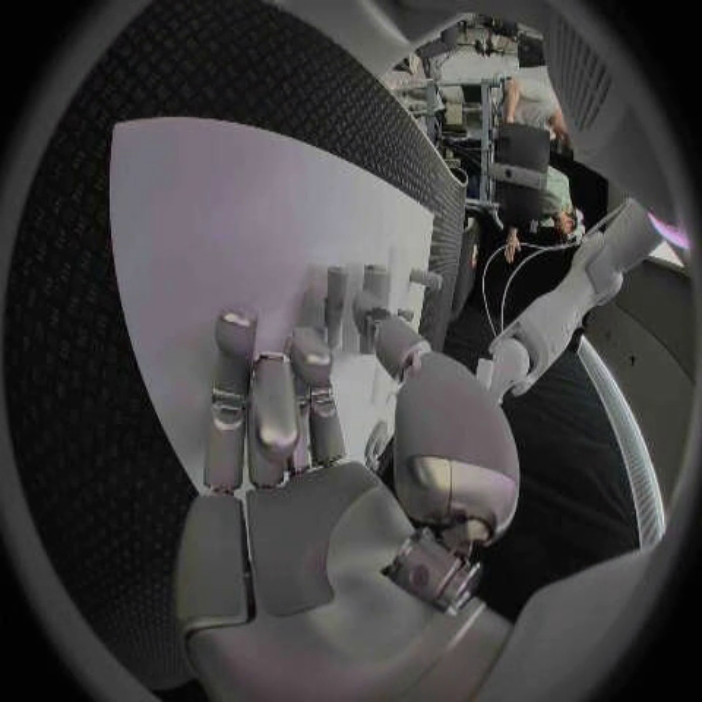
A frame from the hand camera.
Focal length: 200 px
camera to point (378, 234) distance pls 6.9 in
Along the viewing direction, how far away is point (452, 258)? 19.6 in
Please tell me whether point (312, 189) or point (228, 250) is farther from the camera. point (312, 189)
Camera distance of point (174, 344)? 2.9 in
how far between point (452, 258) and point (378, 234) 17.4 in
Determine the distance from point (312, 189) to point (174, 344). 4.2 in
